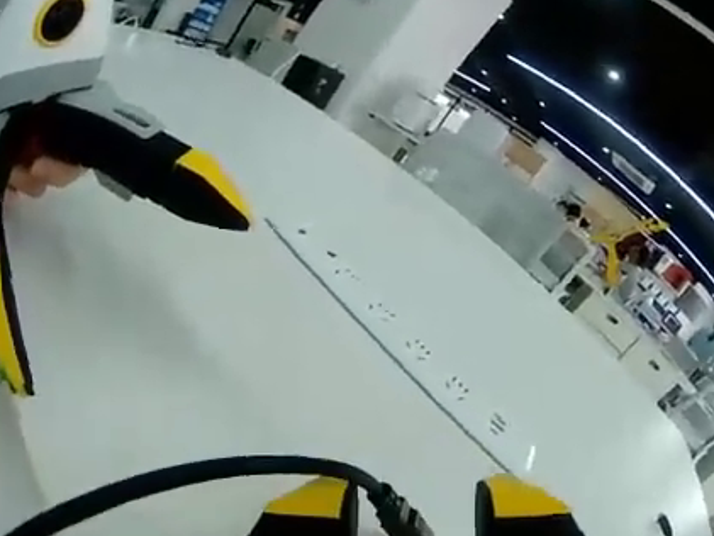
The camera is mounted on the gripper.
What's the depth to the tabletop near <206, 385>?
Looks like 155 mm.
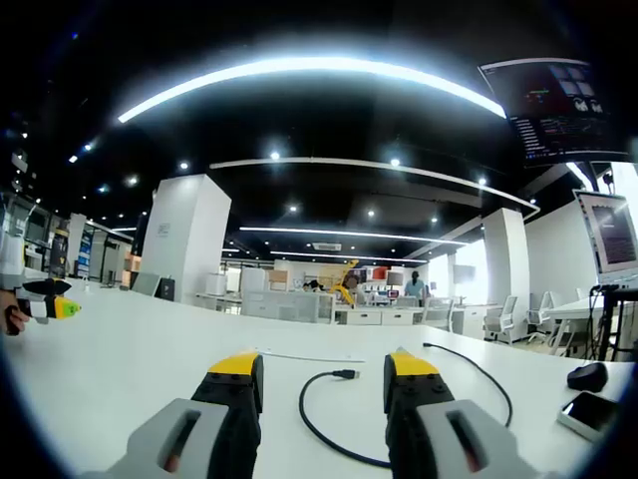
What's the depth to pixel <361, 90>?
Looks like 1750 mm.
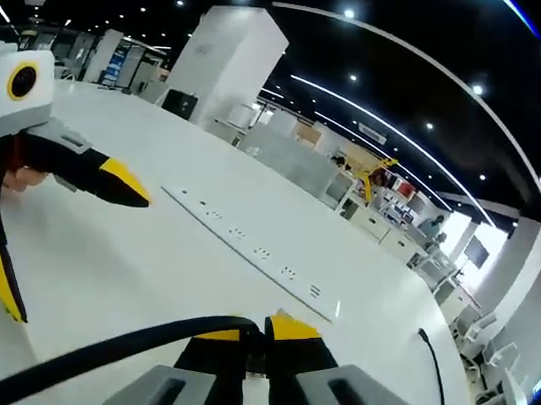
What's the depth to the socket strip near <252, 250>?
Looks like 270 mm.
